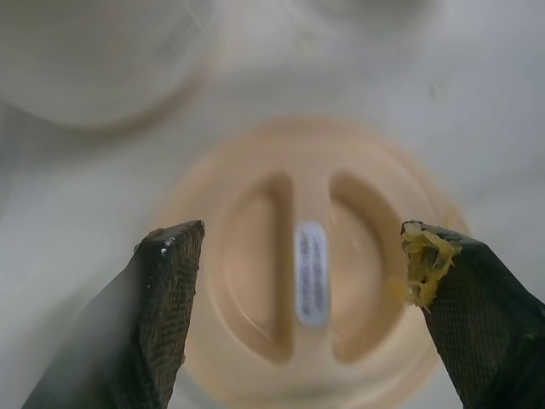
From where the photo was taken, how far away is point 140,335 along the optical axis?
5.7 centimetres

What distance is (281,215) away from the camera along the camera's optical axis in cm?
15.0

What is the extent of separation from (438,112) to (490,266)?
0.131 m

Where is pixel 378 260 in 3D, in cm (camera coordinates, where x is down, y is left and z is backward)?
(2.4, -4.7, -14.8)

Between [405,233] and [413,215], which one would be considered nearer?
[405,233]

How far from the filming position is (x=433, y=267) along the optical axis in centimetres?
8.5

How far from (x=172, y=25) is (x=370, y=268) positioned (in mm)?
132

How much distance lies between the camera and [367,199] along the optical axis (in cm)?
15.0

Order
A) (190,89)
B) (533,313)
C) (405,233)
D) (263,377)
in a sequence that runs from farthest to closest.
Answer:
(190,89), (263,377), (405,233), (533,313)

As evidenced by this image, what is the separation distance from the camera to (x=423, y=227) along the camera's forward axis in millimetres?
95

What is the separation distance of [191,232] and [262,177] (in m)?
0.062

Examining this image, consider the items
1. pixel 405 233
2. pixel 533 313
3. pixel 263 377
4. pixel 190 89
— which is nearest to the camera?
pixel 533 313

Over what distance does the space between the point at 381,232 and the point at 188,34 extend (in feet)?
0.403

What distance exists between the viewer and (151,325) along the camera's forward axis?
0.061 meters

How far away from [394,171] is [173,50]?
11.4 cm

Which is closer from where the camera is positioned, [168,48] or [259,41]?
[168,48]

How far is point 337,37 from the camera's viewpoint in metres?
0.188

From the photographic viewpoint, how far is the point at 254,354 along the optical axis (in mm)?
133

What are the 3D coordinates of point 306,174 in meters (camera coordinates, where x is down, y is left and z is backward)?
(-0.014, -0.015, -0.150)

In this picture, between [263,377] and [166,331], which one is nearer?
[166,331]

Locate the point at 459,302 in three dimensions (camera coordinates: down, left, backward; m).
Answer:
(0.022, -0.043, -0.076)

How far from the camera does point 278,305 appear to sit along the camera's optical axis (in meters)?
0.140

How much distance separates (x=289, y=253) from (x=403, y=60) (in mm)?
128
